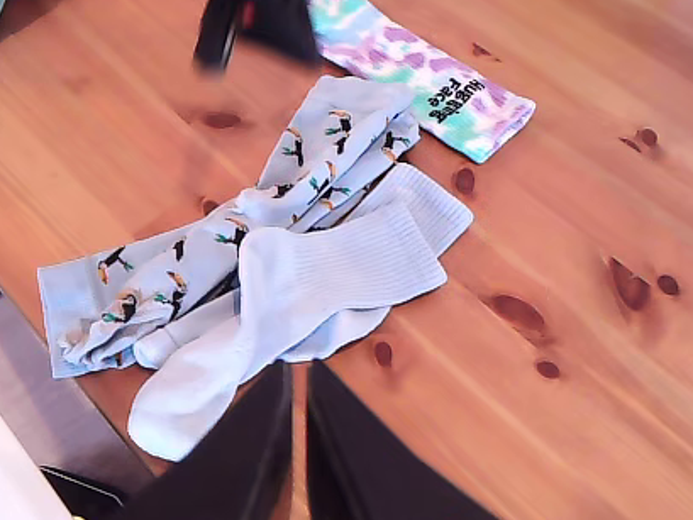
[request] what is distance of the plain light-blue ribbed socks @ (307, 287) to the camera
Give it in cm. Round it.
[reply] 48 centimetres
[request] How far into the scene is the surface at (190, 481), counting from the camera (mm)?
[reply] 89 millimetres
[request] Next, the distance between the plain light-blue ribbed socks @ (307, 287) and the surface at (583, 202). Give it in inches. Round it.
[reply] 8 inches
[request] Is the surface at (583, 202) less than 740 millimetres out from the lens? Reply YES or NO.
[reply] YES
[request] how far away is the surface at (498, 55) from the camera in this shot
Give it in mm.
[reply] 630 millimetres
